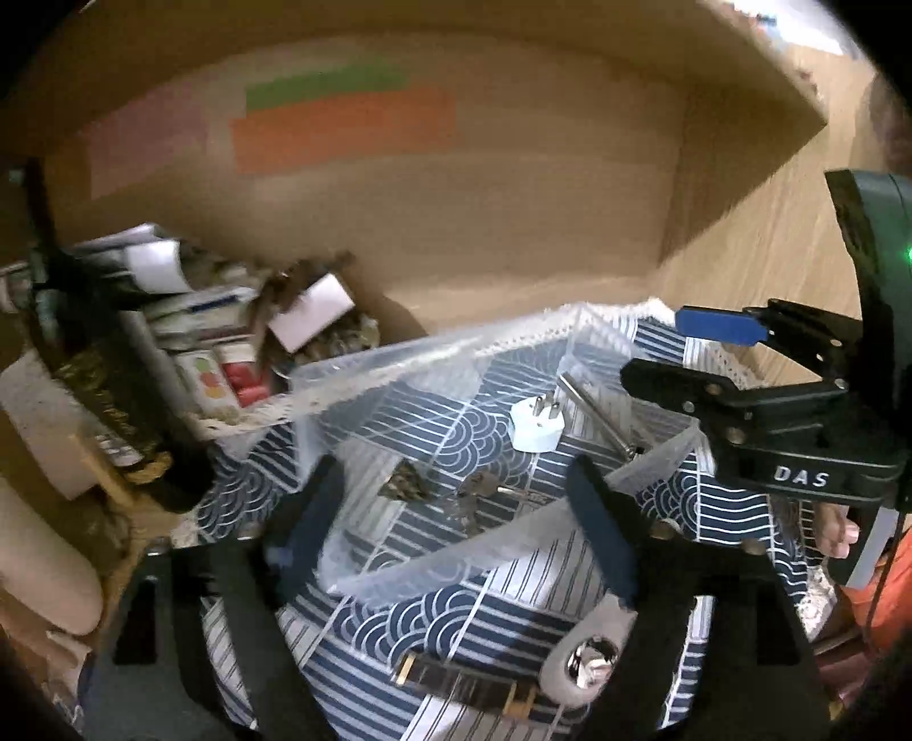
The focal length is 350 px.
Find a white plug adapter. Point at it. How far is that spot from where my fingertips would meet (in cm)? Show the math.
Where the fingertips would meet: at (454, 459), depth ≈ 13.1 cm
White plug adapter: at (536, 425), depth ≈ 25.2 cm
Ahead = object depth - fingertip depth = 25.2 - 13.1 = 12.1 cm
Right of the fingertips ≈ 6.0 cm
Down from the fingertips ≈ 0.7 cm
Straight-line distance = sqrt(ahead^2 + right^2 + down^2) = sqrt(12.1^2 + 6.0^2 + 0.7^2) = 13.5 cm
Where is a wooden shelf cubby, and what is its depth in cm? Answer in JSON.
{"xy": [513, 228], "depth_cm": 36.0}
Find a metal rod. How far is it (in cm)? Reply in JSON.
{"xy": [599, 414], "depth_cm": 28.7}
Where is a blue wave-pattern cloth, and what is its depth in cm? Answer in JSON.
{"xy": [456, 616], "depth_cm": 16.9}
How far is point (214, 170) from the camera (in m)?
0.223
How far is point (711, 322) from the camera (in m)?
0.158
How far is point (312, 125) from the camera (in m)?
0.234
